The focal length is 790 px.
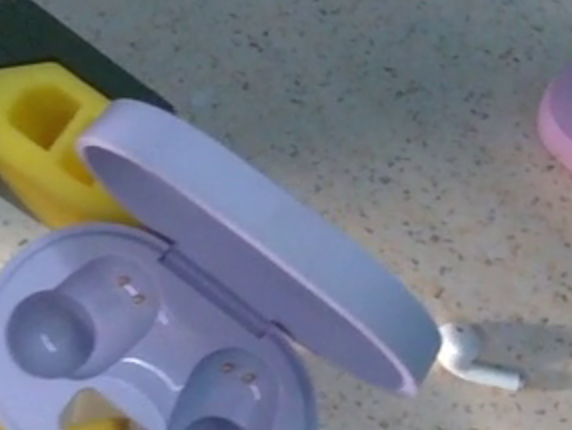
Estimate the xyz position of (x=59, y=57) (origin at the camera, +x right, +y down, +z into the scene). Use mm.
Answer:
(-39, -27, 132)

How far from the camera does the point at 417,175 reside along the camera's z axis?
31.3cm

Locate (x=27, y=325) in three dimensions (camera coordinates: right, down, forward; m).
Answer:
(-0.041, 0.017, 0.119)

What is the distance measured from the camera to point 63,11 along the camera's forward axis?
1.126ft

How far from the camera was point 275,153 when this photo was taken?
0.319m

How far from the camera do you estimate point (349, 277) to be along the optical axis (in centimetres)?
9.7

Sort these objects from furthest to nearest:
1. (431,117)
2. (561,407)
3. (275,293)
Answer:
1. (431,117)
2. (561,407)
3. (275,293)

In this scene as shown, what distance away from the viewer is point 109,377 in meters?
0.120

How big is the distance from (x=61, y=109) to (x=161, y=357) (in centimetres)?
4.7

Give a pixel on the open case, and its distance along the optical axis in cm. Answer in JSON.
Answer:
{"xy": [127, 349], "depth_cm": 12.2}

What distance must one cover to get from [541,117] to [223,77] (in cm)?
12.3

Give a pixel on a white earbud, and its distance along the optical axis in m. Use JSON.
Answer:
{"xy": [459, 353], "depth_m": 0.282}

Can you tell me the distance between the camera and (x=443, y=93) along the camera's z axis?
0.322 m

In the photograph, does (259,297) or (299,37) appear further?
(299,37)

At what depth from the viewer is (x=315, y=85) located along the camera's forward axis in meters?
0.326

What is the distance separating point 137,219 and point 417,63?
8.64 inches

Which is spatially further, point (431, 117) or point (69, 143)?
point (431, 117)

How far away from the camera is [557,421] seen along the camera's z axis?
285mm

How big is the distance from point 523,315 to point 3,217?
8.15 inches
